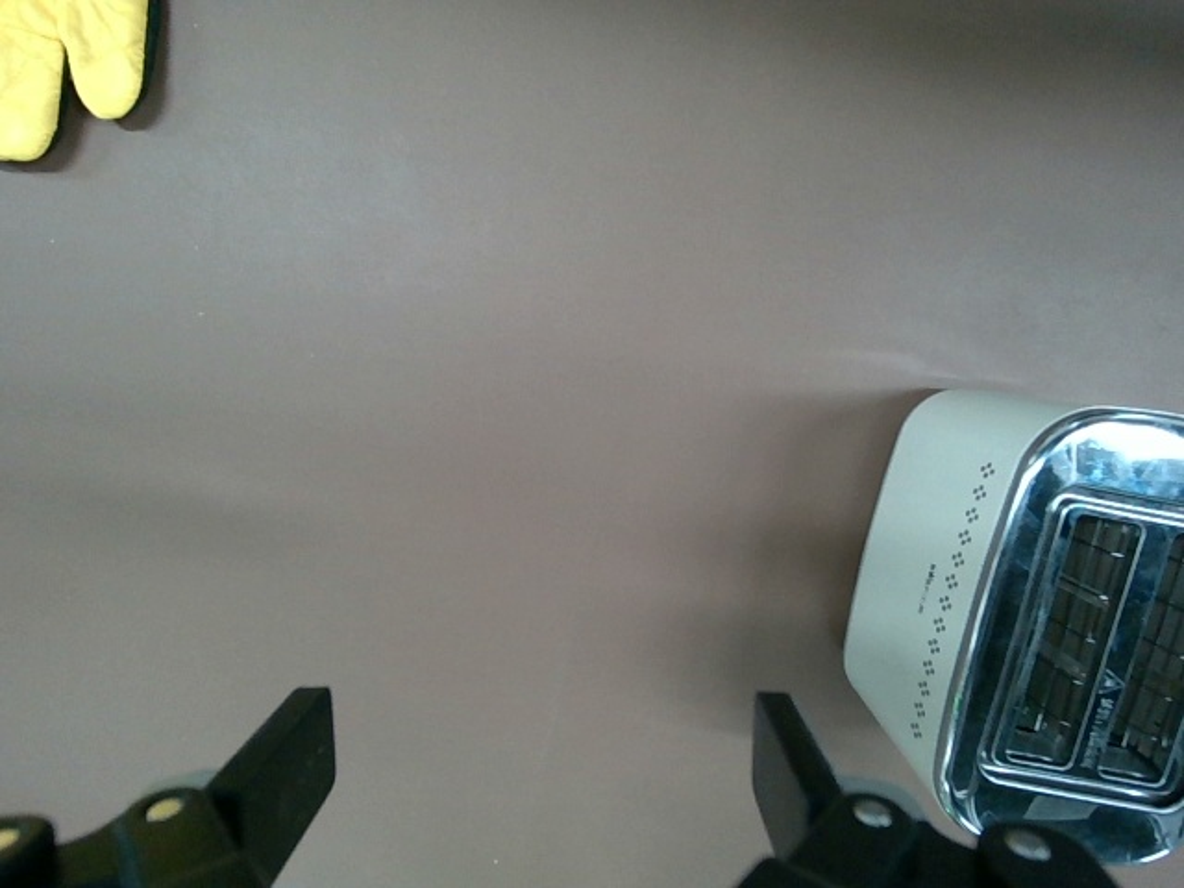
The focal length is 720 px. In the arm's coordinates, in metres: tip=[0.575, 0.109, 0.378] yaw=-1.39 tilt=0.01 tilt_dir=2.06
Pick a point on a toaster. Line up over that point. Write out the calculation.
Toaster: at (1012, 652)
Where the gripper would land: (584, 466)
Gap right in the image ≈ 0.228 m
Gap up in the image ≈ -0.076 m
Image right, in the arm's axes = (cos(yaw), sin(yaw)) = (cos(-1.39), sin(-1.39)) = (0.180, -0.984)
Image up, in the arm's axes = (-sin(yaw), cos(yaw)) = (0.984, 0.180)
Move = gap right * image right + gap up * image up = 0.228 * (0.180, -0.984) + (-0.076) * (0.984, 0.180) = (-0.034, -0.238) m
Target = tip + move = (0.575, 0.109) + (-0.034, -0.238) = (0.541, -0.129) m
Length of the move = sqrt((-0.034)^2 + (-0.238)^2) = 0.240 m
Lined up before moving (within 0.02 m)? 0.240 >= 0.02, so no
